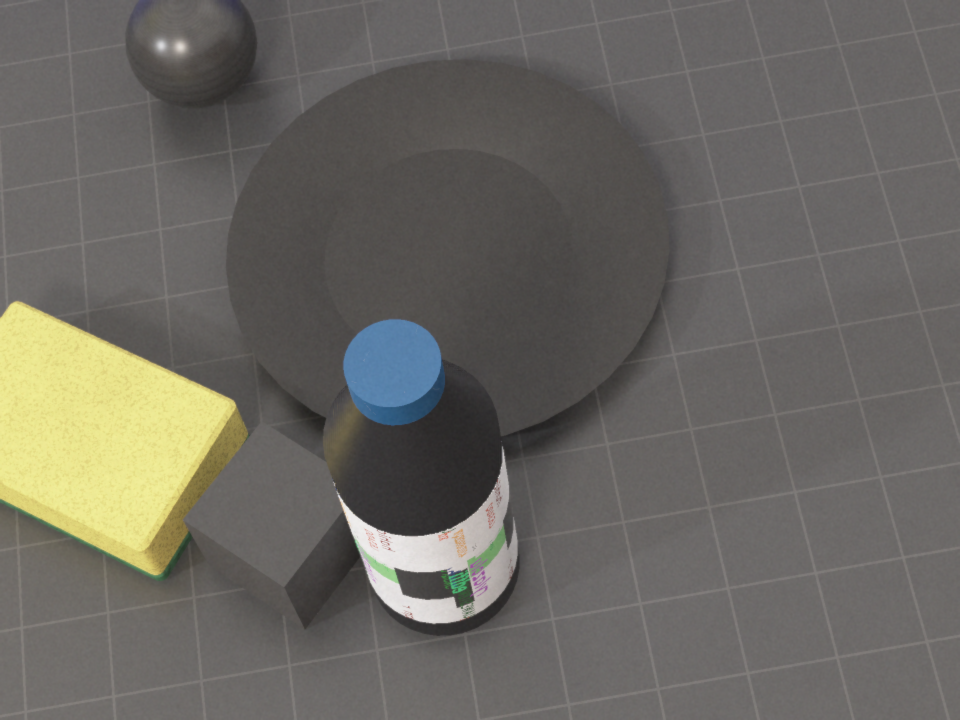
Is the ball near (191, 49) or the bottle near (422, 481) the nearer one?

the bottle

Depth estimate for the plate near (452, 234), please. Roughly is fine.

78 centimeters

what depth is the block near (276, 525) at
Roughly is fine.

68 centimeters

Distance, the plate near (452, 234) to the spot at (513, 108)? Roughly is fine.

6 centimeters

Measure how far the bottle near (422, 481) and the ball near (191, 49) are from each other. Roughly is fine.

27 centimeters

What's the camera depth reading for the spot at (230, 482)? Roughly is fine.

69 centimeters

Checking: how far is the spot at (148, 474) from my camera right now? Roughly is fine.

71 centimeters

